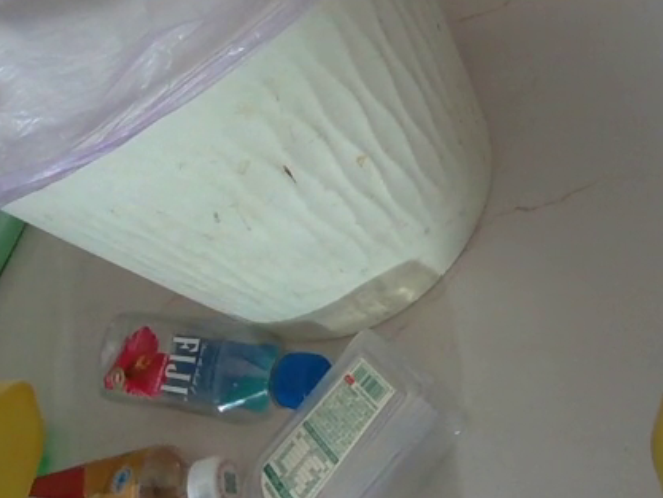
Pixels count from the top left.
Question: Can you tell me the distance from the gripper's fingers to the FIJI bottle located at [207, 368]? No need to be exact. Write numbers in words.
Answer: eleven inches

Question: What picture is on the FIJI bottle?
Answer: a pinkish-red flower

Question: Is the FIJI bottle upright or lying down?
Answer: lying down

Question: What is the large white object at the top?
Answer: a lined trash bin

